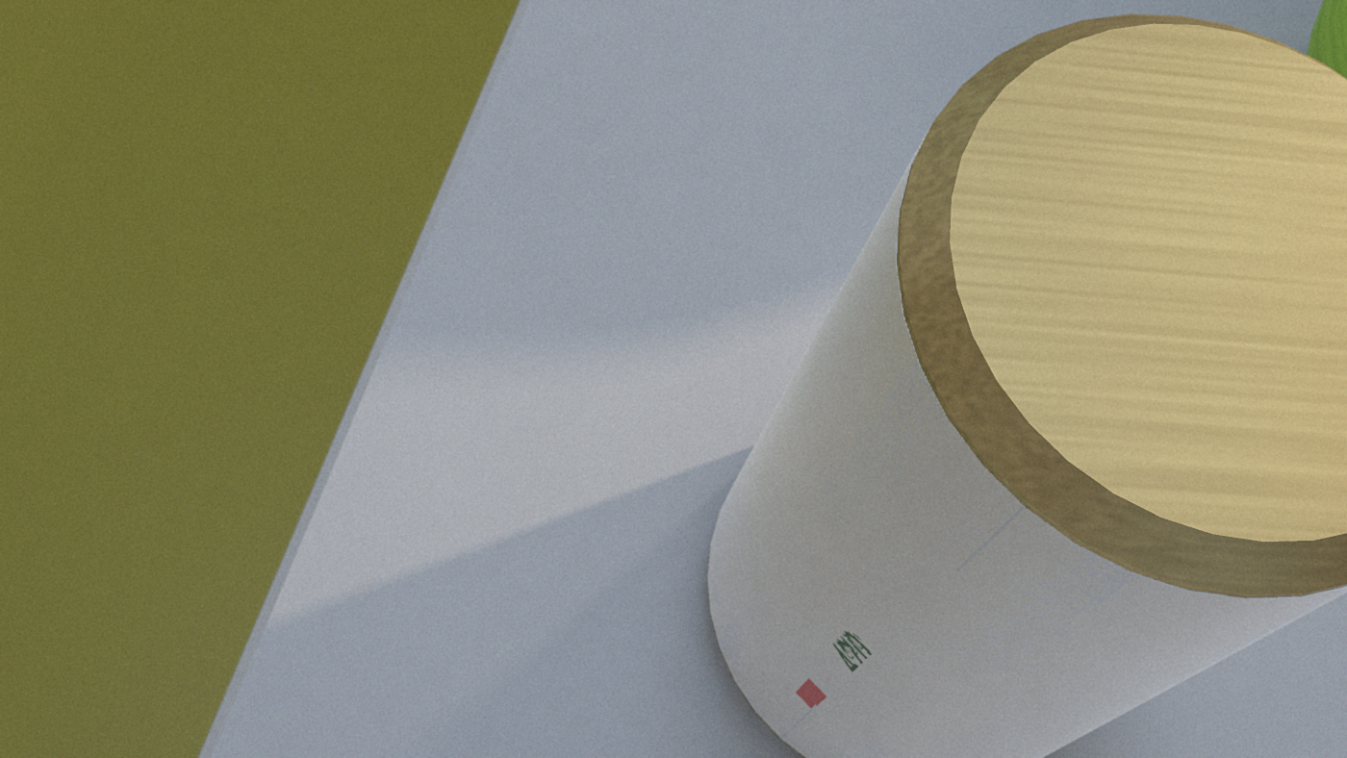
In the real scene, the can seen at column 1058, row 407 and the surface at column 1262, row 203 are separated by 3.4 cm, point to point.
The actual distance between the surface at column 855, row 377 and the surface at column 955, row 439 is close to 2.3 cm.
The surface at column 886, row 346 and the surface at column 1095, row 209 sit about 2.5 cm from each other.
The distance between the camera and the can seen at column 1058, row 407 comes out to 16.4 cm.
